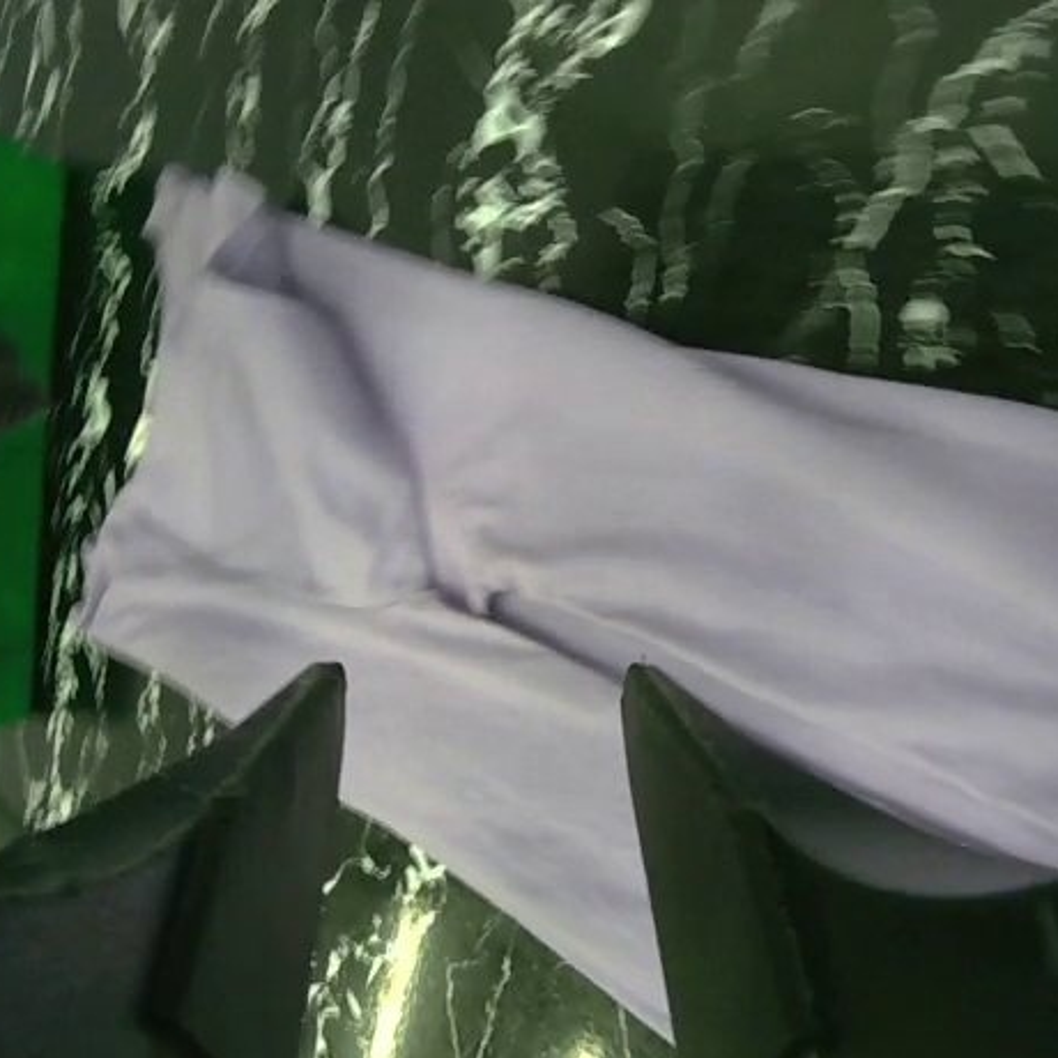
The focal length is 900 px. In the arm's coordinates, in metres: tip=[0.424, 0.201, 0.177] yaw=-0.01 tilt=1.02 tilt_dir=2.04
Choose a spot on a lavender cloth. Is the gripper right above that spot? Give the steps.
Lavender cloth: pixel (946, 596)
Where the gripper would land: (798, 617)
Offset right in the picture ≈ 0.042 m
Offset up in the picture ≈ 0.007 m
Picture right, in the arm's axes = (cos(yaw), sin(yaw)) = (cos(-0.01), sin(-0.01)) = (1.000, -0.010)
Picture up, in the arm's axes = (-sin(yaw), cos(yaw)) = (0.010, 1.000)
Move = offset right × picture right + offset up × picture up = 0.042 × (1.000, -0.010) + 0.007 × (0.010, 1.000) = (0.042, 0.007) m
Target = tip + move = (0.424, 0.201) + (0.042, 0.007) = (0.466, 0.208) m
Length of the move = √(0.042² + 0.007²) = 0.043 m
Lined up (within 0.02 m)? 0.043 ≥ 0.02, so no
